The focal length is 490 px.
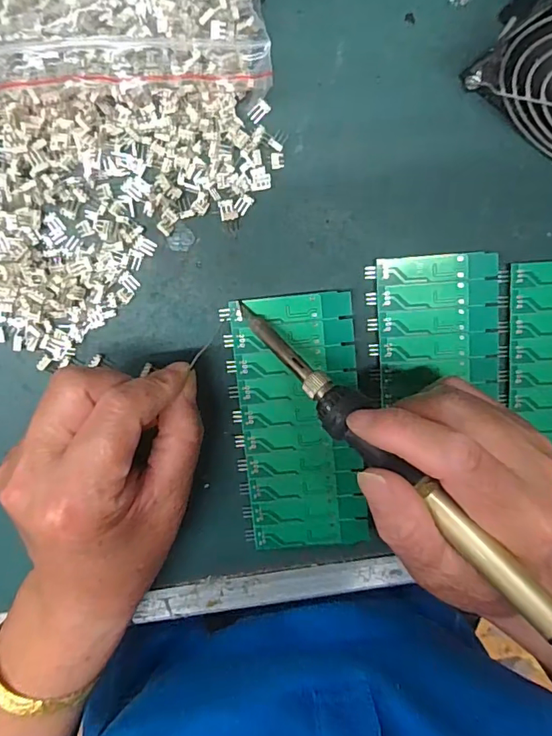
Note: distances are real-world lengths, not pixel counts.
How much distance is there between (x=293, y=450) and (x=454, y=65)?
0.711 ft

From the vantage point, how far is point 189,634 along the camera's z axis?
0.352 m

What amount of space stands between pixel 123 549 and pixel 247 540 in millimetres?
100

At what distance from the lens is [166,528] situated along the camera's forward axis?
0.217m

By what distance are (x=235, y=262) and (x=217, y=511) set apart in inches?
5.48

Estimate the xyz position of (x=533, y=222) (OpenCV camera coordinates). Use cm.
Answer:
(13.9, -8.0, 26.5)

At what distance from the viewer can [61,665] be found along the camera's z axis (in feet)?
0.742

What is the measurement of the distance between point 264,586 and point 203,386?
0.404 feet

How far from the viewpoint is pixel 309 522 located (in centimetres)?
28.1

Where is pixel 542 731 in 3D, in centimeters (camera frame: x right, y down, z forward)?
(12.0, 16.3, 24.2)

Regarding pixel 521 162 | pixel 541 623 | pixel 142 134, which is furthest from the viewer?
pixel 521 162

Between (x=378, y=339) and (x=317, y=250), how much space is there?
58mm

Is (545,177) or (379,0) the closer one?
(379,0)

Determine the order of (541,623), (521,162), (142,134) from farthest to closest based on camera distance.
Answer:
1. (521,162)
2. (142,134)
3. (541,623)

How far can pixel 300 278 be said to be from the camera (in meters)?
0.258

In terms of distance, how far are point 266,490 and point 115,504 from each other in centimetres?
10.6

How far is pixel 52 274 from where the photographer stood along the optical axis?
0.239 metres

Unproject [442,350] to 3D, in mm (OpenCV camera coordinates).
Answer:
(89, -11, 267)

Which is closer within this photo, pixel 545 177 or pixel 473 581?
pixel 473 581

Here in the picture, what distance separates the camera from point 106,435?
18.5 centimetres

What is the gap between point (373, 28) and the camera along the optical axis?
0.234 meters

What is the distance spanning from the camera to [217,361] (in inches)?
10.35
